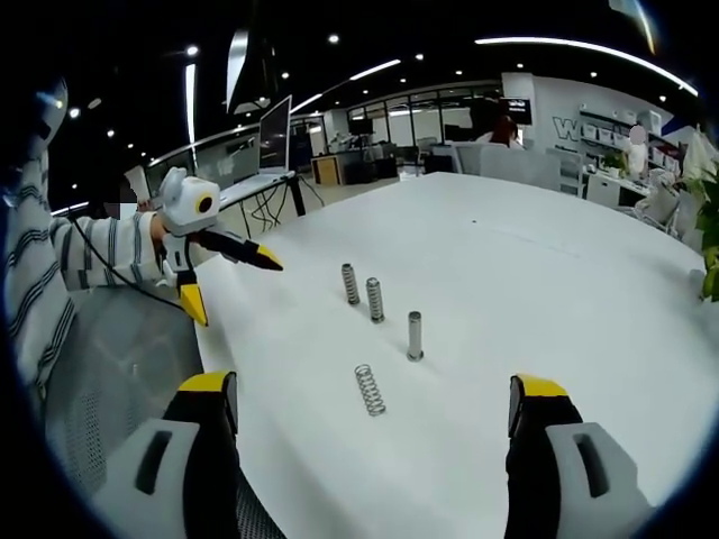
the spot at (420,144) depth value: 488.1 cm
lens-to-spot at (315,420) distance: 18.5 cm
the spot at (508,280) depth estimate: 31.7 cm
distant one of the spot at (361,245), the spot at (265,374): the spot at (361,245)
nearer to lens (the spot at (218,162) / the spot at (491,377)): the spot at (491,377)
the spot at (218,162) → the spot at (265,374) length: 642.2 cm
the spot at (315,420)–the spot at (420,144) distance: 580.1 cm
